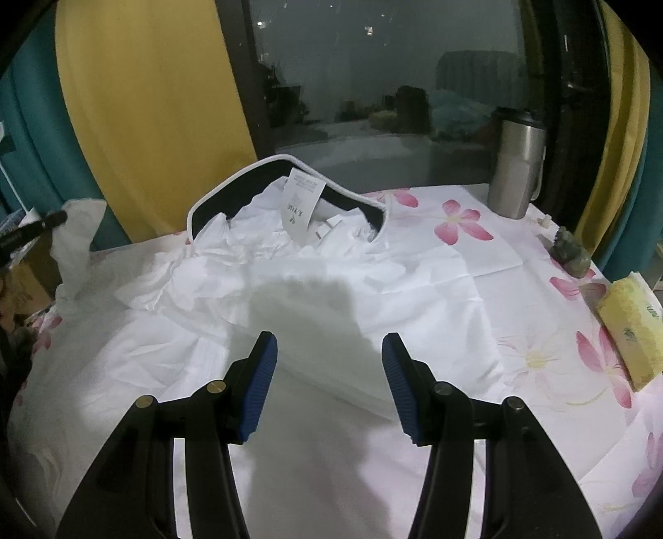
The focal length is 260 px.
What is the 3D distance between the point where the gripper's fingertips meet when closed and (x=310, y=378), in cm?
7.5

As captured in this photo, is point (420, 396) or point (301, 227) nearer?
point (420, 396)

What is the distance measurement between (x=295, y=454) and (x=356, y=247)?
199 millimetres

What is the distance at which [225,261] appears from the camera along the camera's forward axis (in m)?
0.30

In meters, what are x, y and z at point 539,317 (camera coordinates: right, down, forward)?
(0.209, 0.042, 0.187)

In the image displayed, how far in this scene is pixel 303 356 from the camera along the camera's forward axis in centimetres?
20.2

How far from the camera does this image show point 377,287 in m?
0.24

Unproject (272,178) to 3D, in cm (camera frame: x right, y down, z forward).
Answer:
(-8.0, -13.7, 33.6)

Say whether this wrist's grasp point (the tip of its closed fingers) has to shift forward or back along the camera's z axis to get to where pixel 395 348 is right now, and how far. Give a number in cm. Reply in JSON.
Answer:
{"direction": "back", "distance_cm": 2.2}

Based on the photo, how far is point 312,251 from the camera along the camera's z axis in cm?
26.6

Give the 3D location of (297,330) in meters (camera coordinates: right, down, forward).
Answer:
(-0.028, 0.048, 0.221)

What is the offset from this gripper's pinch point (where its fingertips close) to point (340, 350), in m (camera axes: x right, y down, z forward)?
(0.008, 0.025, 0.072)

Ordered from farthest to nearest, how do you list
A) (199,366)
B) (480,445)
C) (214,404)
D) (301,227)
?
(301,227) → (199,366) → (480,445) → (214,404)

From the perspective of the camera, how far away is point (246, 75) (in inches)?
12.05

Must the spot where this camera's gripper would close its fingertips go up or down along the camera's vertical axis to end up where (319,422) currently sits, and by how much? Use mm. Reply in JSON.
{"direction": "down", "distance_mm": 69}

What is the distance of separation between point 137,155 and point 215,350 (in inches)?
12.82

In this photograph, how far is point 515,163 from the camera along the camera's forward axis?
0.830 feet

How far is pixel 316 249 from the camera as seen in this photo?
0.26 m

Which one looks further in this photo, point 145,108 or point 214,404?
point 145,108

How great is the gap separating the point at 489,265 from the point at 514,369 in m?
0.13

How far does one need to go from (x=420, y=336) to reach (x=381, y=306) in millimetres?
46

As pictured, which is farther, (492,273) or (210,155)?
(210,155)

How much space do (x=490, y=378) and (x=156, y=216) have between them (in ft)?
1.69

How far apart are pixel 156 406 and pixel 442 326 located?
0.682 feet

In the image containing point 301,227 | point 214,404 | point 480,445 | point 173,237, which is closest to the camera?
point 214,404

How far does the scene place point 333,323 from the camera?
221mm

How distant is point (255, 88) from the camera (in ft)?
1.08
